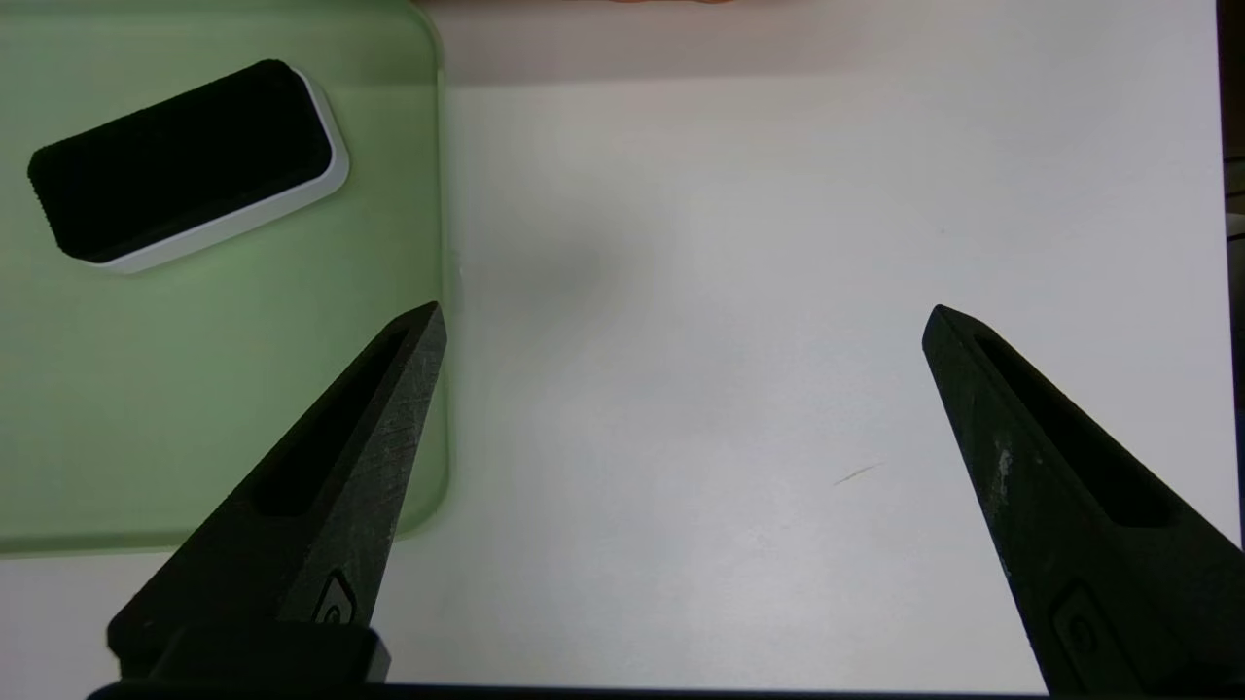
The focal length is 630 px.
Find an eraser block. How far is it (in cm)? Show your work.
Pixel: (185, 159)
Opposite edges: (51, 226), (332, 116)
Size in the image = √((332 - 51)² + (226 - 116)²) = 302 px
Real size ≈ 13.3 cm
Distance = focal length · real size / size in the image = 630 · 13.3 / 302 = 27.7 cm
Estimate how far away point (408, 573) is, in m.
0.310
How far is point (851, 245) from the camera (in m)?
0.323
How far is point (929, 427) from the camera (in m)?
0.320
